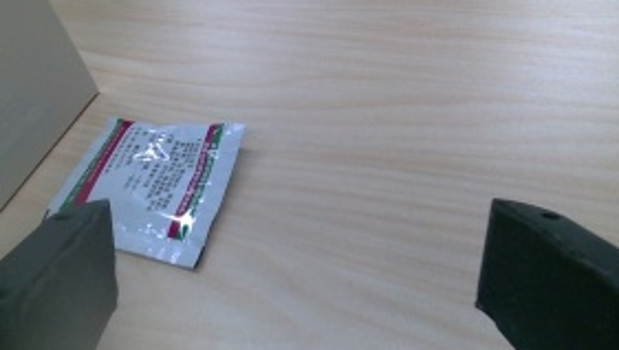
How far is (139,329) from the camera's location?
175 mm

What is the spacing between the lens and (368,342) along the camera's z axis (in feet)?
0.552

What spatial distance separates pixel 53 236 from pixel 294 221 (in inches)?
5.11

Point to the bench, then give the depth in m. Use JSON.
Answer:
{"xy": [404, 97], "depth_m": 0.237}

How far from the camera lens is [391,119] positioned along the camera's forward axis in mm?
229

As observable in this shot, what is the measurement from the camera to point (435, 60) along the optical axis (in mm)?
250

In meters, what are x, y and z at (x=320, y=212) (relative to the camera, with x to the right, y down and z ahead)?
(0.004, 0.016, 0.201)

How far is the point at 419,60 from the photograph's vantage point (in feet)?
0.825

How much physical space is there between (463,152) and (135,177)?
145 millimetres

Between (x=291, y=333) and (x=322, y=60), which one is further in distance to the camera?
(x=322, y=60)

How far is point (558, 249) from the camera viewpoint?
0.261 ft

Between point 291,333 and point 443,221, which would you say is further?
point 443,221

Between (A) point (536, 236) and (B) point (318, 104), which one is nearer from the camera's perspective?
(A) point (536, 236)

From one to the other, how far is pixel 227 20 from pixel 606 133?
0.668 feet

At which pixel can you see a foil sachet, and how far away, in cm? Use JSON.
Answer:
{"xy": [150, 188], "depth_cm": 20.7}

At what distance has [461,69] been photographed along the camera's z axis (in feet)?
0.802

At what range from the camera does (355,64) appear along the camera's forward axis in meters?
0.254

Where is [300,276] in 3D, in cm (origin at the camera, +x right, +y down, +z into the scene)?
(-0.4, 3.9, 18.4)

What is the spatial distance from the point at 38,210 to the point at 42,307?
0.573 ft
